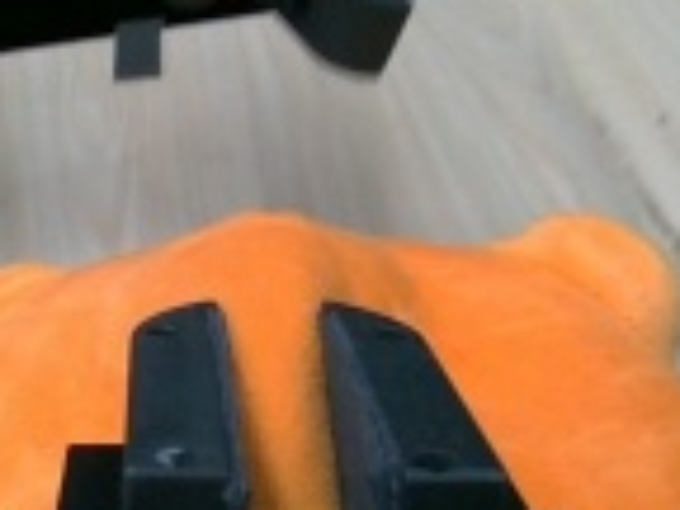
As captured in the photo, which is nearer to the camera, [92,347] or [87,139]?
[92,347]

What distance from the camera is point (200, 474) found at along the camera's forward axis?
0.238 feet

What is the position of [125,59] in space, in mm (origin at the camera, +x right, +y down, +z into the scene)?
(-99, -90, 465)

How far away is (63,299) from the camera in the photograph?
132mm

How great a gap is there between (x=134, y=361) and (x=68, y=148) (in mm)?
346

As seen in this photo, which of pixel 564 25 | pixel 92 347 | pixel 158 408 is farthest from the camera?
pixel 564 25

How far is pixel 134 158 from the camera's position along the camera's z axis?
41.5 centimetres

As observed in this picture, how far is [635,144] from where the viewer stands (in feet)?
1.37

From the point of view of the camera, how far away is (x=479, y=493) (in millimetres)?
75

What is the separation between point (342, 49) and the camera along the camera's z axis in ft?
0.68

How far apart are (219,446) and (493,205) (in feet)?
1.06

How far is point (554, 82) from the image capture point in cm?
44.8

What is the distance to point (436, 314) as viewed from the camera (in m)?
0.13

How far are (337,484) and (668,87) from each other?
384 mm

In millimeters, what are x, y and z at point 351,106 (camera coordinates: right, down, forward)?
(3, -61, 438)

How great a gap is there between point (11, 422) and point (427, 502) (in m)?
0.05

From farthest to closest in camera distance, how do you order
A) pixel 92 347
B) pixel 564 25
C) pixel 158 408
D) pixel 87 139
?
pixel 564 25 > pixel 87 139 > pixel 92 347 > pixel 158 408

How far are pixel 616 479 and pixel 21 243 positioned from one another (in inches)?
12.35

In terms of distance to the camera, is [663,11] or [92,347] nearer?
[92,347]

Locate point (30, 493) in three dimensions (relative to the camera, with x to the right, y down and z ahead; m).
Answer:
(-0.030, 0.023, 0.096)

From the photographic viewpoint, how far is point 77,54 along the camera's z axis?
471 millimetres

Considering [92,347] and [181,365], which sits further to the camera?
[92,347]
